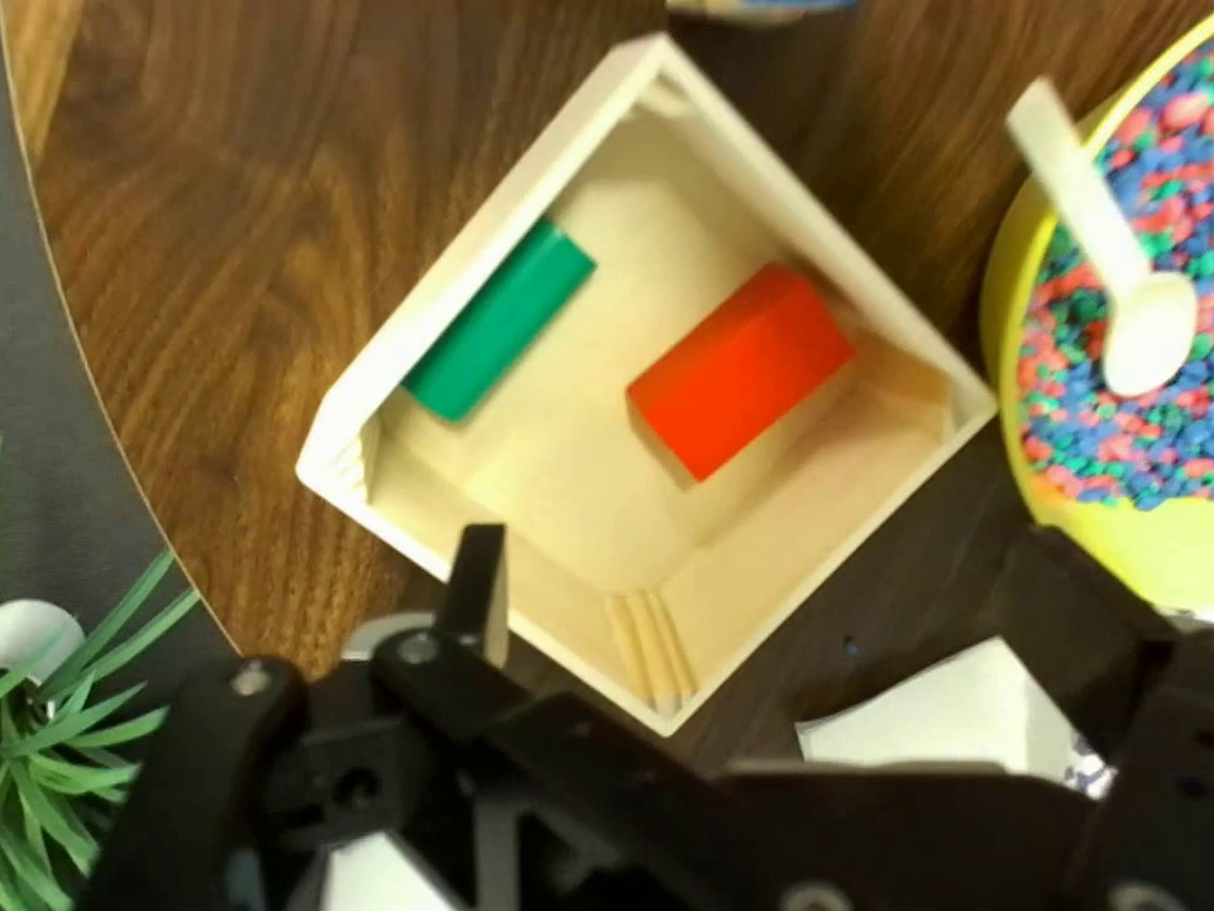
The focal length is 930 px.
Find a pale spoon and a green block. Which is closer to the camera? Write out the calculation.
Pale spoon: at (1150, 330), depth ≈ 28.0 cm
Green block: at (500, 319), depth ≈ 25.2 cm
Depths: 25.2 < 28.0
Answer: green block
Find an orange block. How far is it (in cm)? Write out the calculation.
Location: (742, 371)
Edge pixels: (660, 443), (823, 300)
Apparent span = √((823 − 660)² + (443 − 300)²) = 217 px
Real span ≈ 6.3 cm
Depth = focal length × real span ÷ apparent span = 930 × 6.3 ÷ 217 = 27.0 cm
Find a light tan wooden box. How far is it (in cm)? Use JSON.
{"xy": [794, 551], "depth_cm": 27.3}
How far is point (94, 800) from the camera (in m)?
0.83
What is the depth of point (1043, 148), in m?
0.20
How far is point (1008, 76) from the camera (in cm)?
27.7
